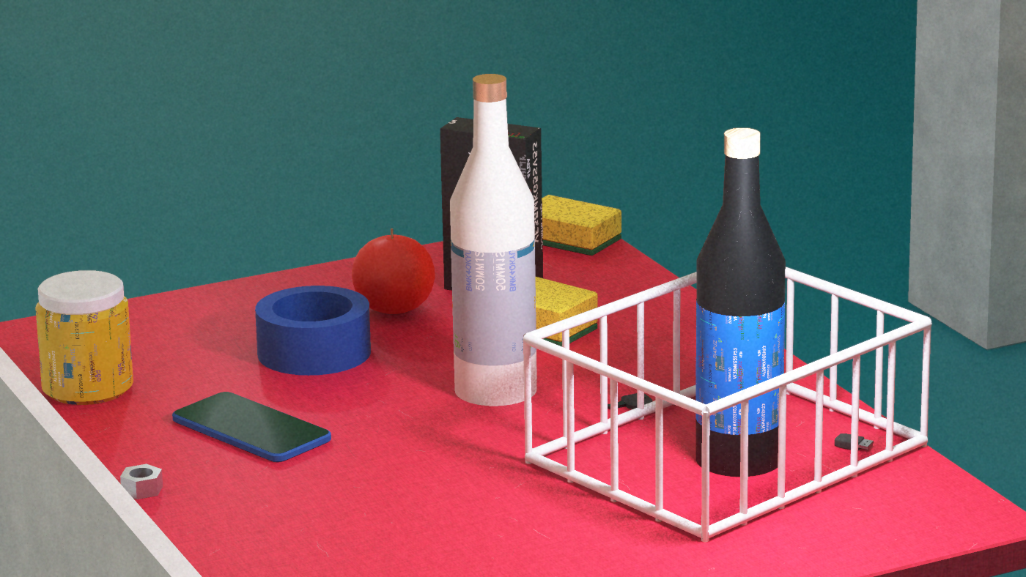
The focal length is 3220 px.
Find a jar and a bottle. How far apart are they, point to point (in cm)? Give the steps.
Jar: pixel (83, 337), depth ≈ 292.5 cm
Bottle: pixel (492, 260), depth ≈ 288.5 cm
Difference across the image ≈ 37.8 cm
Depth difference = 292.5 - 288.5 = 4.0 cm
Total distance = √(difference across the image² + depth difference²) = √(37.8² + 4.0²) = 38.0 cm
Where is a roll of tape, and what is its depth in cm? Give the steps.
Position in the image: (313, 330)
Opposite edges: (257, 333), (369, 327)
Size in pixels = √((369 - 257)² + (333 - 327)²) = 112 px
Physical size ≈ 10.6 cm
Distance = focal length × physical size / size in pixels = 3220 × 10.6 / 112 = 304.8 cm
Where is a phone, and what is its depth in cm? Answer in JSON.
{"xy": [251, 426], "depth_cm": 288.3}
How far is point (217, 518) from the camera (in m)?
2.73
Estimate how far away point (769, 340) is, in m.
2.75
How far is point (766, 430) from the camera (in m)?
2.78
